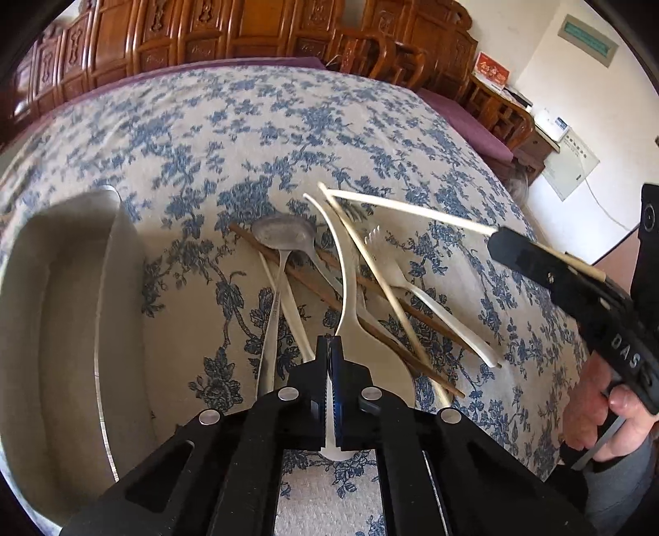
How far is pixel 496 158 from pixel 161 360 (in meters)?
1.20

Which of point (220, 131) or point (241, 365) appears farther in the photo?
point (220, 131)

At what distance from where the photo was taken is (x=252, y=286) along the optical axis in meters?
0.16

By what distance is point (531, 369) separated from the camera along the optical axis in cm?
18.7

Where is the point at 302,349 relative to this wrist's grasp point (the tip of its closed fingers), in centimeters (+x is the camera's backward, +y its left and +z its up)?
(-2.0, 1.6, -0.7)

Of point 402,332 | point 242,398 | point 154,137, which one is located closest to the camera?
point 242,398

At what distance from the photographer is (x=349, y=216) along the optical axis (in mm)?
215

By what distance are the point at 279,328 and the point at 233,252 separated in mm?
65

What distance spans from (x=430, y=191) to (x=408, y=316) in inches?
6.70

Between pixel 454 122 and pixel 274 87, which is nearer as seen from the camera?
pixel 274 87

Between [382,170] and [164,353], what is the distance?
0.890ft

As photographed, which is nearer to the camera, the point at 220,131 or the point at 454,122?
the point at 220,131

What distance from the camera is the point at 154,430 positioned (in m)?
0.10

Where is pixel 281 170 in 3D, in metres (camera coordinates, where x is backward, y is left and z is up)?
(-0.225, 0.046, 0.106)

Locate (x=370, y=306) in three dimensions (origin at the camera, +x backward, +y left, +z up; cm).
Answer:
(-17.9, -2.9, -1.8)

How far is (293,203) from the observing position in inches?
8.20

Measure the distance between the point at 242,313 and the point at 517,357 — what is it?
0.816 feet

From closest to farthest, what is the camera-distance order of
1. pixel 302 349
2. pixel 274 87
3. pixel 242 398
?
1. pixel 242 398
2. pixel 302 349
3. pixel 274 87

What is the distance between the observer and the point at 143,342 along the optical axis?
4.99 inches

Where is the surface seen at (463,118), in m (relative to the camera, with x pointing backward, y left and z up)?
(-0.816, -0.583, 0.698)

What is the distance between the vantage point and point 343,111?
1.077ft

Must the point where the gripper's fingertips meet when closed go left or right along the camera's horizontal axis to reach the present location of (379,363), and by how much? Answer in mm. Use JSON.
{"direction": "right", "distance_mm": 29}

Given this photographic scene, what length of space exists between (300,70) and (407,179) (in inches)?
15.72

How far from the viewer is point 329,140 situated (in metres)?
0.27

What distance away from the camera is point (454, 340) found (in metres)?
0.18

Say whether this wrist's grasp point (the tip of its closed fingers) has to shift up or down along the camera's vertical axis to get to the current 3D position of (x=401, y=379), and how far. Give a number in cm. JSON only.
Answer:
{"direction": "down", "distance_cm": 2.4}

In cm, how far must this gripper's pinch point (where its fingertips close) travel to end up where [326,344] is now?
1.8
